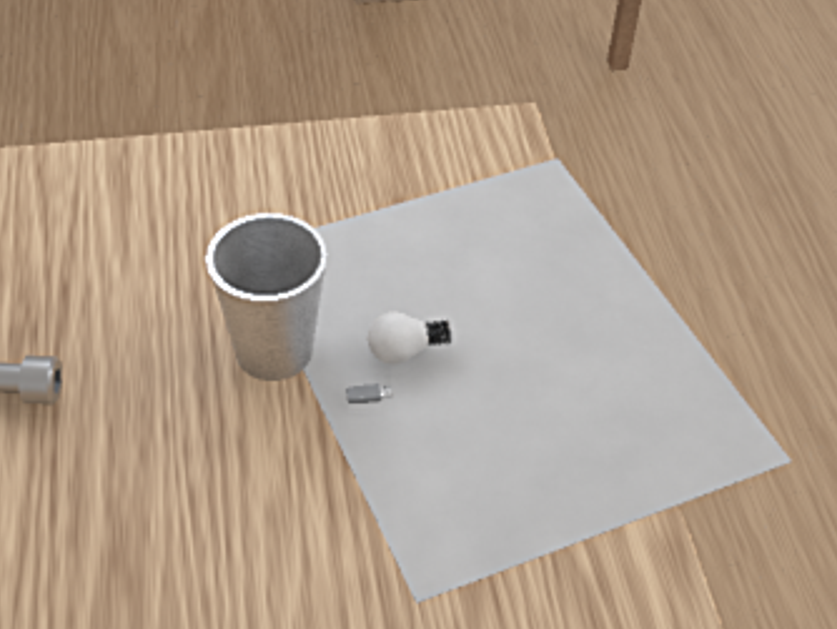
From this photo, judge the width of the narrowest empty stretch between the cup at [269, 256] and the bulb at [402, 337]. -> 1.4 inches
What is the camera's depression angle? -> 49 degrees
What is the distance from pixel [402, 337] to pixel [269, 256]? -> 4.0 inches
